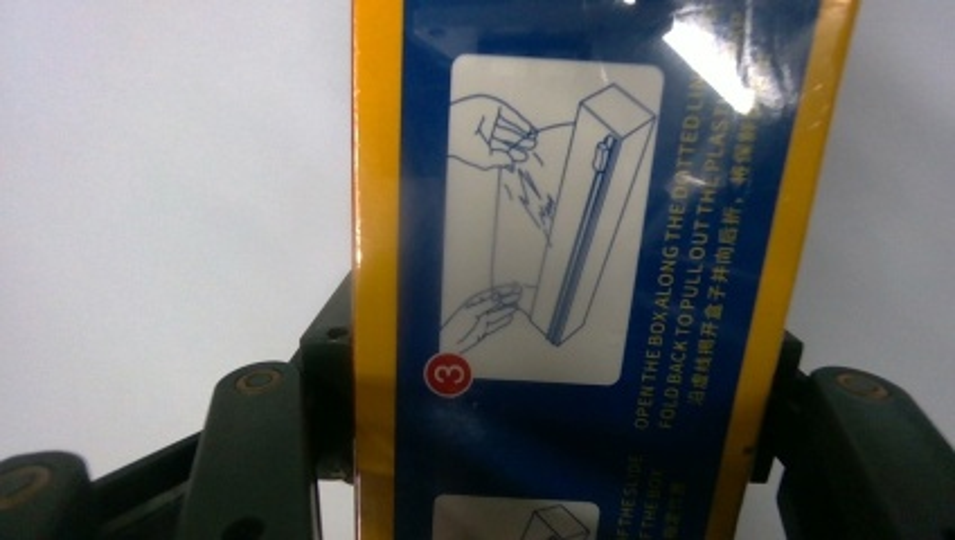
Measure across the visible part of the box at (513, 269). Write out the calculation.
Actual span ≈ 6.0 cm
Edge pixels: (354, 269), (796, 269)
Span in the image = 796 - 354 = 442 px
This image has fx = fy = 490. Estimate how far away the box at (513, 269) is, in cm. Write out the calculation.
Depth = focal length × actual span / span in the image = 490 × 6.0 / 442 = 6.7 cm
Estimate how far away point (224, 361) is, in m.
0.179
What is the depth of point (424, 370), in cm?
7.0
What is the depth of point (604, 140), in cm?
6.2
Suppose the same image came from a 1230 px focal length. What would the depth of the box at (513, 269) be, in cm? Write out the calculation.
Depth = focal length × actual span / span in the image = 1230 × 6.0 / 442 = 16.7 cm
